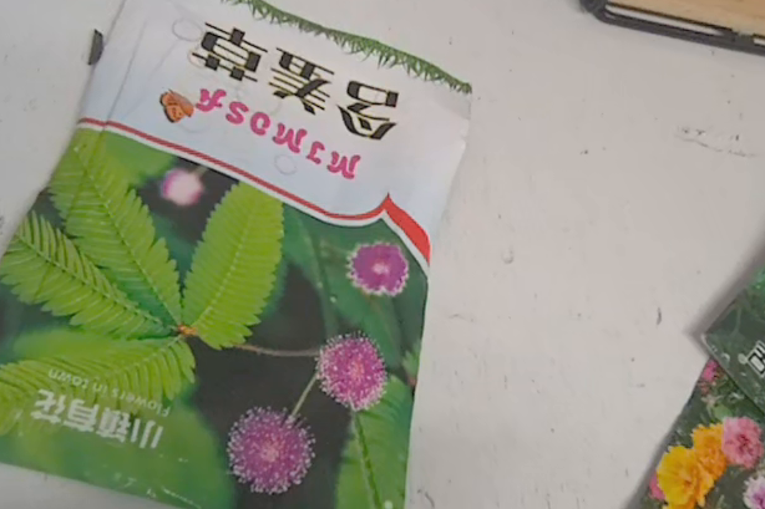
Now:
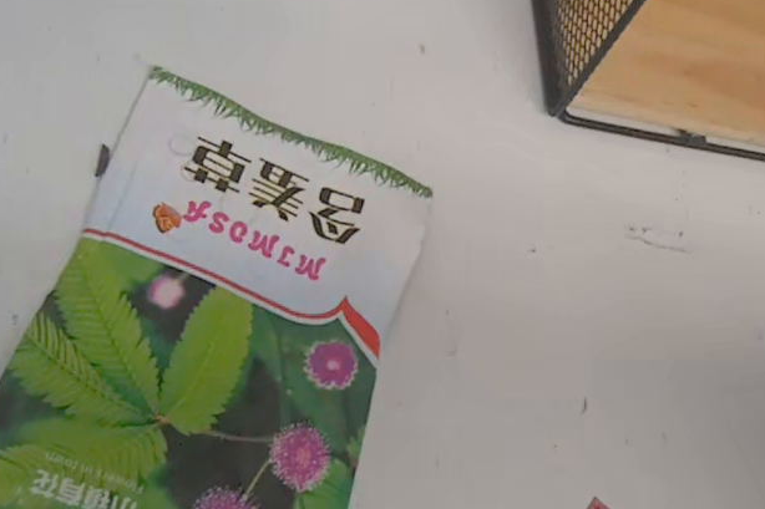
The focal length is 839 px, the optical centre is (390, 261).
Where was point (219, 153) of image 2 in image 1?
[231, 41]
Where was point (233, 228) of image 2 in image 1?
[254, 119]
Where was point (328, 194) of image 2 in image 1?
[356, 88]
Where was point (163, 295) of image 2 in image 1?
[179, 191]
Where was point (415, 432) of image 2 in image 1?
[478, 344]
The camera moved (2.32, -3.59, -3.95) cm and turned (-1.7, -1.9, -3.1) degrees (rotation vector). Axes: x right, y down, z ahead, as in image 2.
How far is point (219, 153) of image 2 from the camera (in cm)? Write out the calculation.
Same point in image 1: (231, 41)
Lens distortion: small, but non-square pixels can throw off triangulation
Depth: about 28.8 cm
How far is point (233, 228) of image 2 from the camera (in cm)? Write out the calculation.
Same point in image 1: (254, 119)
Lens distortion: small, but non-square pixels can throw off triangulation
Depth: about 27.7 cm
